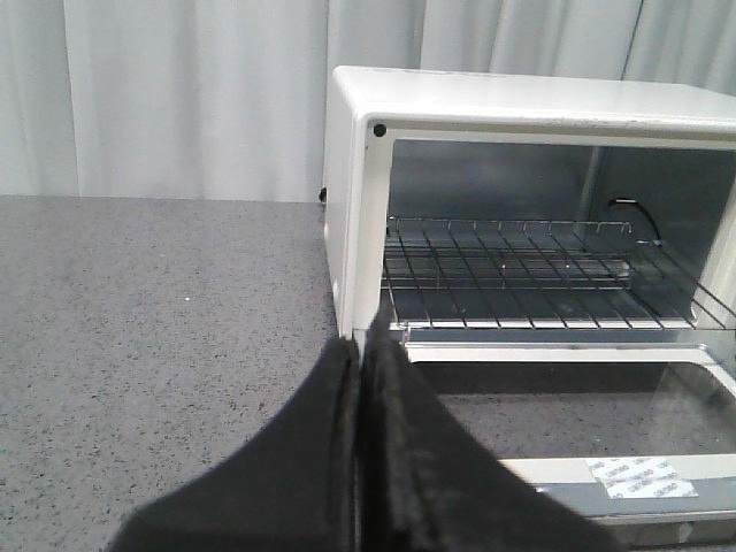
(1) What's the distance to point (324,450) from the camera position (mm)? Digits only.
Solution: 73
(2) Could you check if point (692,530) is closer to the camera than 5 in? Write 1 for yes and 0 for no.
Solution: 0
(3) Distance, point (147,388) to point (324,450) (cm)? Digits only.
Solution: 37.2
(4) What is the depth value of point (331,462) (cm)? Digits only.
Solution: 7.1
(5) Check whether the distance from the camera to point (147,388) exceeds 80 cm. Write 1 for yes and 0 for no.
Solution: 0
